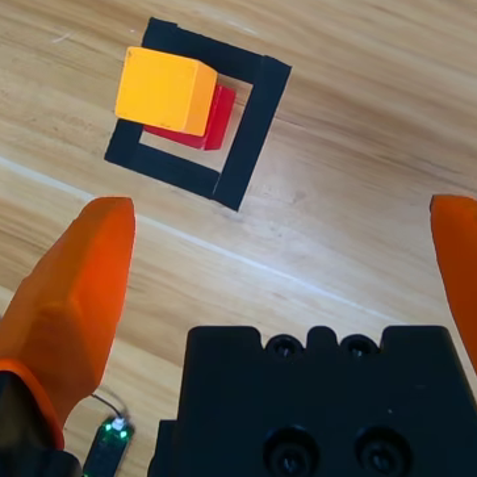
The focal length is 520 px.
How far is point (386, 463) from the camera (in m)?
0.069
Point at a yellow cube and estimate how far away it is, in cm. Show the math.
Position in the image: (167, 90)
Opposite edges: (121, 81), (211, 101)
Span in pixels = sqrt((211 - 121)^2 + (101 - 81)^2) = 92 px
Actual span ≈ 4.9 cm
Distance from the camera = focal length * actual span / span in pixels = 520 * 4.9 / 92 = 27.7 cm
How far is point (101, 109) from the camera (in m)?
0.359
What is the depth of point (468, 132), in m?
0.321
